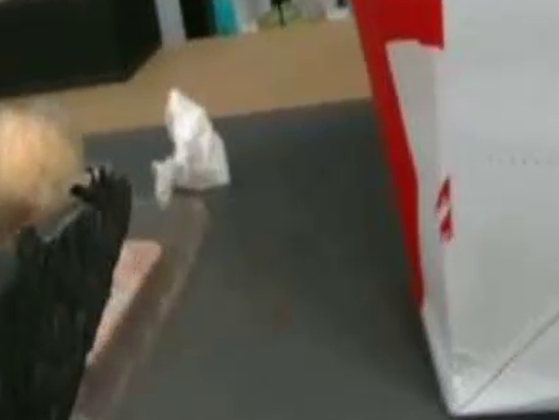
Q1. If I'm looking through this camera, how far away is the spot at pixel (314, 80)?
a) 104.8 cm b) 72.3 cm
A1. b) 72.3 cm

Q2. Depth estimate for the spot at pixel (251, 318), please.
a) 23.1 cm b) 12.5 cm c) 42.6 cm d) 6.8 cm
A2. c) 42.6 cm

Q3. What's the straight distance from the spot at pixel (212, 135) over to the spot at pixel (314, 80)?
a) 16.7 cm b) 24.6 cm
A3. a) 16.7 cm

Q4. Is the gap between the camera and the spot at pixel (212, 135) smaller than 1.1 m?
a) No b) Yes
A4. b) Yes

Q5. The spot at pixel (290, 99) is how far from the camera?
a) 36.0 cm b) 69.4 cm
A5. b) 69.4 cm

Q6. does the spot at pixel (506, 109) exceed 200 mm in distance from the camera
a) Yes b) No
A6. a) Yes

